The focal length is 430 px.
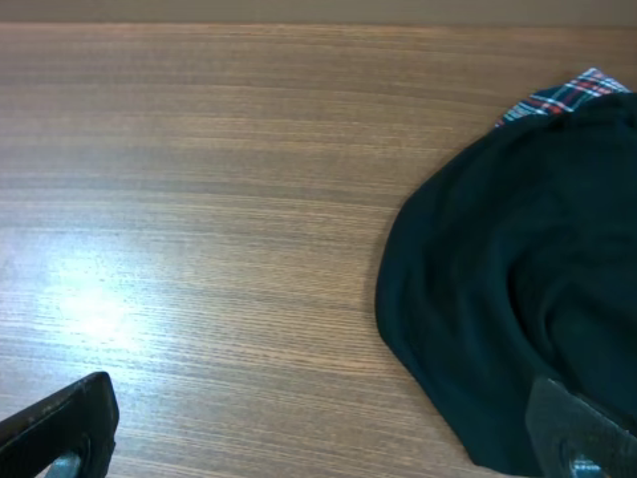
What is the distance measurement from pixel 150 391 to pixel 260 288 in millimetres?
120

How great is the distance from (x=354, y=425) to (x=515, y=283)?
158mm

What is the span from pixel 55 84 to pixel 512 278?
0.524 m

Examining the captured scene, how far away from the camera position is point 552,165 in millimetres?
299

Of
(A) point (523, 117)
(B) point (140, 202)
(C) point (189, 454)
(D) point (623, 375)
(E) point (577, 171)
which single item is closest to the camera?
(D) point (623, 375)

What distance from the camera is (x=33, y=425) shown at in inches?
2.72

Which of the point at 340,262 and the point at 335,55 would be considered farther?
the point at 335,55

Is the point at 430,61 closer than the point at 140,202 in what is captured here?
No

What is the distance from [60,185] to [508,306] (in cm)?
43.1

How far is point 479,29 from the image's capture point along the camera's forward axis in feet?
1.528

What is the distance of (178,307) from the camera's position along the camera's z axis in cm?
37.6

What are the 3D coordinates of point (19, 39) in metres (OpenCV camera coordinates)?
(-0.368, -0.246, 0.536)

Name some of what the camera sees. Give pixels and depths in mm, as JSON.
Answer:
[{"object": "black garment", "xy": [562, 267], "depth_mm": 267}]

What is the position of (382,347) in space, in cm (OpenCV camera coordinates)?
(5.2, 8.7, 34.5)

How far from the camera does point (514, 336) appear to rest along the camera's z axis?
0.267 meters

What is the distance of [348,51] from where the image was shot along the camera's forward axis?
0.473 m

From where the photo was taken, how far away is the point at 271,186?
41.5 centimetres

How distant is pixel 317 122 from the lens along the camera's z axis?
1.438 feet
